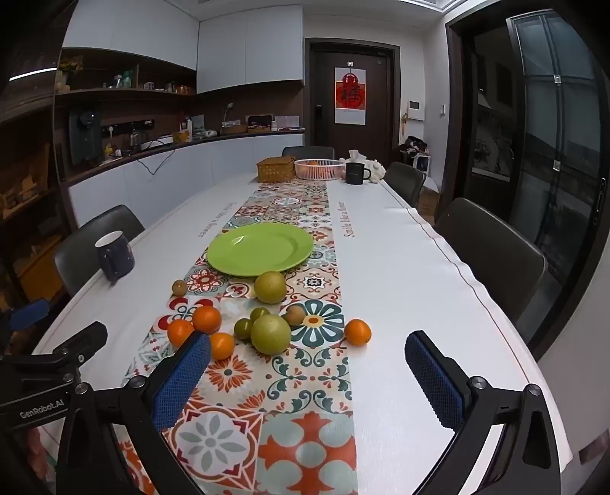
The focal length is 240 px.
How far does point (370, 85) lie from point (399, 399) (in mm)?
2751

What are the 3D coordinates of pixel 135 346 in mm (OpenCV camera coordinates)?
(-254, 124, 261)

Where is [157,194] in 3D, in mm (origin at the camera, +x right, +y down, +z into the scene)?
(-982, -439, 1253)

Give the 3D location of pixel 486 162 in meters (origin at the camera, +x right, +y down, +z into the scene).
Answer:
(2.079, -1.175, 1.980)

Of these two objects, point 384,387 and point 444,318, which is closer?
point 384,387

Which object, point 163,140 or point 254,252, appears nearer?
point 254,252

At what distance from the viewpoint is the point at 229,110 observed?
1.968 m

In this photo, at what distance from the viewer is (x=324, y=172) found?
1068 millimetres

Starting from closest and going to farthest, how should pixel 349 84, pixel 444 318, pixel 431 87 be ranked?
pixel 444 318
pixel 431 87
pixel 349 84

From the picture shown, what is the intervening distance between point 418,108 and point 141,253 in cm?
261.6

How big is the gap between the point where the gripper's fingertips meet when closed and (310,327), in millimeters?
190

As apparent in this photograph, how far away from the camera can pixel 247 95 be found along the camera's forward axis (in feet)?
6.199

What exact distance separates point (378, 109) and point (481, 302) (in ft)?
8.221

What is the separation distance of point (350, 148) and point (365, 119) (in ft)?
1.256

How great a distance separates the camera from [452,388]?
62 mm

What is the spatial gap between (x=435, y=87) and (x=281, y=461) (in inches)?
102.84

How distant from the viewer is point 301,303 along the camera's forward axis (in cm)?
35.5

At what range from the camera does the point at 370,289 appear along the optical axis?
0.384 metres

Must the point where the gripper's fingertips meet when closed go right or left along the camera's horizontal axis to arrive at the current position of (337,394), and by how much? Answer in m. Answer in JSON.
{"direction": "right", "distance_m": 0.030}

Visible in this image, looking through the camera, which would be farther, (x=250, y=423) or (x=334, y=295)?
(x=334, y=295)

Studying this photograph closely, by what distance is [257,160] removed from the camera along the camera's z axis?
2.013 m

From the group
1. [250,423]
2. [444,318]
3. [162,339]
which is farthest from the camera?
[444,318]

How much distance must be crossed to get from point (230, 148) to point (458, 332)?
2.248 m

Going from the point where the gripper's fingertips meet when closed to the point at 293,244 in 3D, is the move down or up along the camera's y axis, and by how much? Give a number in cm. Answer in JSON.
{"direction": "up", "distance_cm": 7.5}

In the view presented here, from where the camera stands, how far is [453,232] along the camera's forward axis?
528mm

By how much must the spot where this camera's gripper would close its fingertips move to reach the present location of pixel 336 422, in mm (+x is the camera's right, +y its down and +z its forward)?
(27, 125, 67)

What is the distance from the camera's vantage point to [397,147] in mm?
2135
